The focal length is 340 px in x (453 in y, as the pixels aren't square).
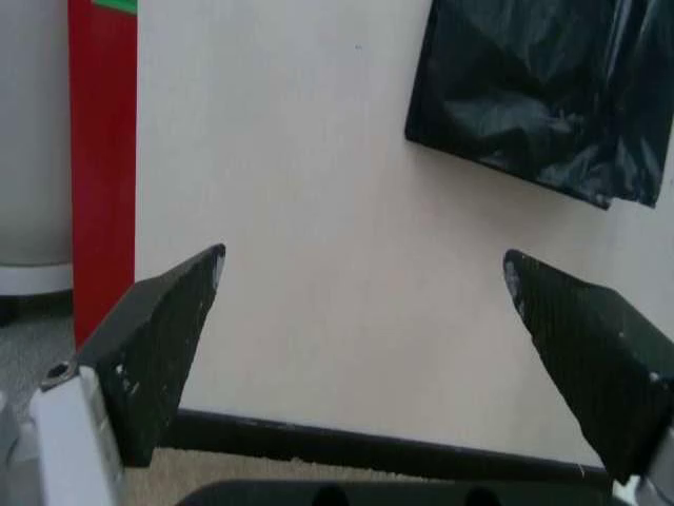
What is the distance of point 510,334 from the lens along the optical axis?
0.552 m

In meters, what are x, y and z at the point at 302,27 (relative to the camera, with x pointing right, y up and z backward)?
(-0.044, 0.218, -0.439)

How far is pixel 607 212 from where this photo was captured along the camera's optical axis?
52.1 cm

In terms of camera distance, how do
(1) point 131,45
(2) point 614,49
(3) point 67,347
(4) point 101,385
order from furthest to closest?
(3) point 67,347 → (1) point 131,45 → (2) point 614,49 → (4) point 101,385

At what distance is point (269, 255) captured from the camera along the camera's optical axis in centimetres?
49.7

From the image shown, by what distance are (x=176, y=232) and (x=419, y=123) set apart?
0.358 metres

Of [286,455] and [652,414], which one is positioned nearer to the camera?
[652,414]

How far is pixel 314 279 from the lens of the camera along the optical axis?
1.672 ft

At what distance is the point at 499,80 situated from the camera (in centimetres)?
43.6

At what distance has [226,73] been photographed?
1.453 ft

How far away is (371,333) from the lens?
53.4 centimetres

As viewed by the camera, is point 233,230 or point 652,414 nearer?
point 652,414

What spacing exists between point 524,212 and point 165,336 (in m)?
0.538

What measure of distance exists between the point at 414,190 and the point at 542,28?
21.1 centimetres

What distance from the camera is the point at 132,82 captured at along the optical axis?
56.4 cm

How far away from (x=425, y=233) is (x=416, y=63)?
6.99 inches

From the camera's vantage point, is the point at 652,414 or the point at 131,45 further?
the point at 131,45

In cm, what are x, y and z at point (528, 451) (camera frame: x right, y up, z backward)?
(33.9, -26.4, -60.1)

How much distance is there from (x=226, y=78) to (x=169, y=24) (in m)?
0.083

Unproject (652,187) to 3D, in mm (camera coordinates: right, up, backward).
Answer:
(397, 62, -429)

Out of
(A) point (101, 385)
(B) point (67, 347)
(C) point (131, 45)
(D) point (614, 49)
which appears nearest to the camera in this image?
(A) point (101, 385)

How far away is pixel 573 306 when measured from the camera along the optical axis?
0.089 metres

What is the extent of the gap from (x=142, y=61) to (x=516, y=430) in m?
0.716
